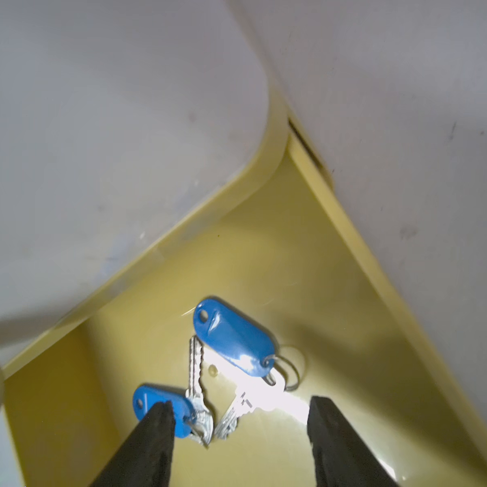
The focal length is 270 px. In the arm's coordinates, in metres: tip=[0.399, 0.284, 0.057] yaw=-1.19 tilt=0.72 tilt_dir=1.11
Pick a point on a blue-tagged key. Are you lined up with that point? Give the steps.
Blue-tagged key: at (226, 332)
Going straight down, the gripper lands at: (265, 368)
Error right in the picture ≈ -0.020 m
Error up in the picture ≈ 0.014 m
Picture right, in the arm's axes = (cos(yaw), sin(yaw)) = (cos(-1.19), sin(-1.19)) = (0.372, -0.928)
Picture up, in the arm's axes = (-sin(yaw), cos(yaw)) = (0.928, 0.372)
Move = error right · picture right + error up · picture up = -0.020 · (0.372, -0.928) + 0.014 · (0.928, 0.372) = (0.006, 0.024) m
New position = tip + move = (0.399, 0.284) + (0.006, 0.024) = (0.405, 0.308) m
Length of the move = √(0.006² + 0.024²) = 0.025 m
Lined up (within 0.02 m)? 0.025 ≥ 0.02, so no
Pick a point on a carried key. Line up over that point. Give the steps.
Carried key: at (202, 425)
Going straight down, the gripper lands at: (265, 368)
Error right in the picture ≈ -0.037 m
Error up in the picture ≈ -0.036 m
Picture right, in the arm's axes = (cos(yaw), sin(yaw)) = (cos(-1.19), sin(-1.19)) = (0.372, -0.928)
Picture up, in the arm's axes = (-sin(yaw), cos(yaw)) = (0.928, 0.372)
Move = error right · picture right + error up · picture up = -0.037 · (0.372, -0.928) + (-0.036) · (0.928, 0.372) = (-0.047, 0.021) m
New position = tip + move = (0.399, 0.284) + (-0.047, 0.021) = (0.352, 0.305) m
Length of the move = √((-0.047)² + 0.021²) = 0.051 m
Lined up before moving (within 0.02 m)? 0.051 ≥ 0.02, so no
